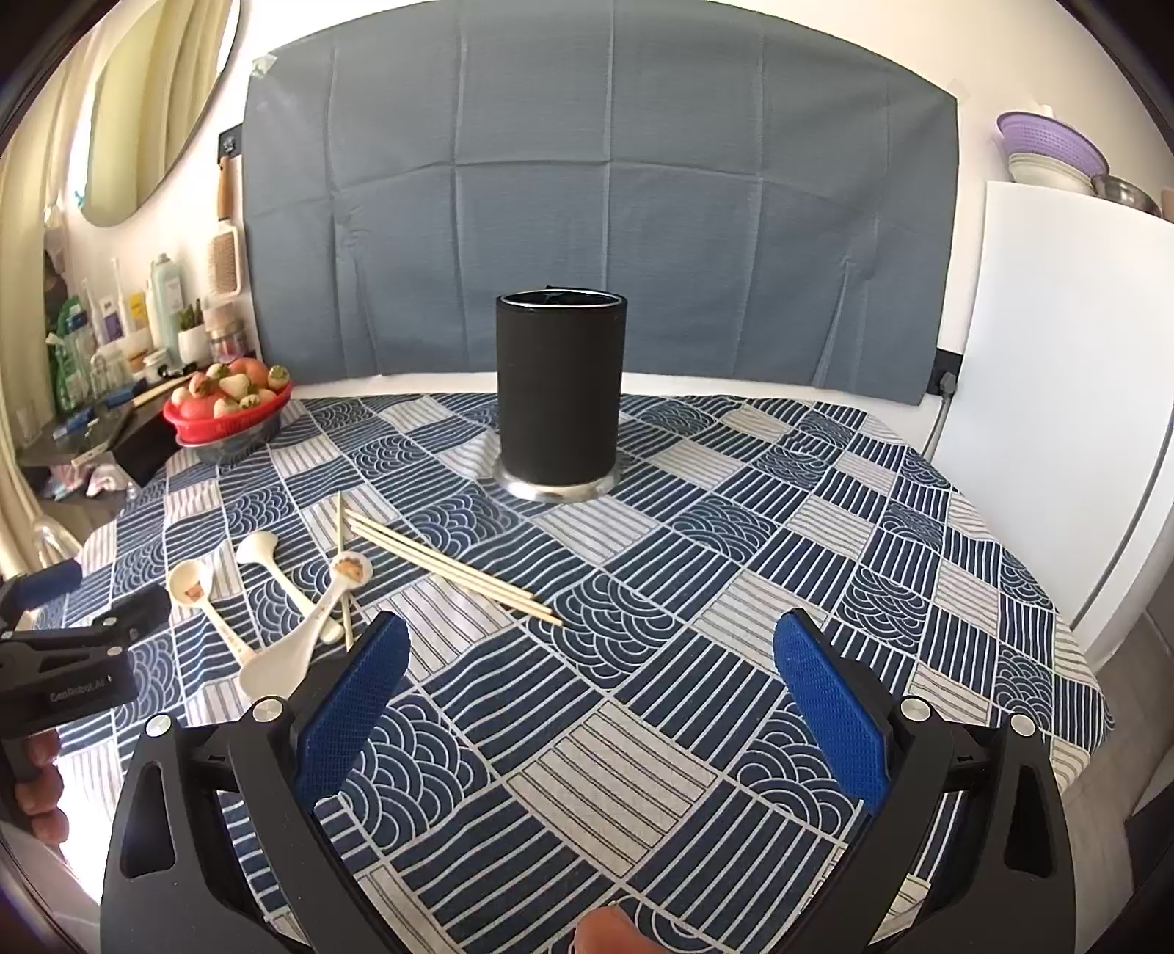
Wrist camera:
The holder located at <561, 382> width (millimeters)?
About 100 millimeters across.
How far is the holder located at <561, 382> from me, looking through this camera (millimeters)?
332 millimeters, roughly.
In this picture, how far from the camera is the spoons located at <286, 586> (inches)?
It's about 10.4 inches away.
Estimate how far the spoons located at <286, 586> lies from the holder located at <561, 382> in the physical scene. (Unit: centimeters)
Around 25.5 centimeters.
